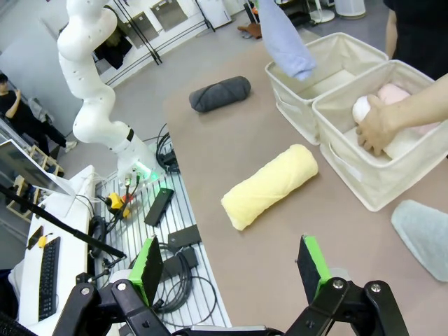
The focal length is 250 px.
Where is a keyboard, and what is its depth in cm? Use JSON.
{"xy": [49, 267], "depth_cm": 87.1}
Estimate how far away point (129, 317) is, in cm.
7.8
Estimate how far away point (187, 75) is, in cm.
311.0
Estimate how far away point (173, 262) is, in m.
0.734
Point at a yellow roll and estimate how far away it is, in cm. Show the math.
Position in the image: (282, 175)
Edges: (228, 215), (311, 153)
Size in pixels = √((311 − 228)² + (215 − 153)²) = 104 px
Actual size ≈ 21.8 cm
Distance = focal length × actual size / size in pixels = 250 × 21.8 / 104 = 52.4 cm
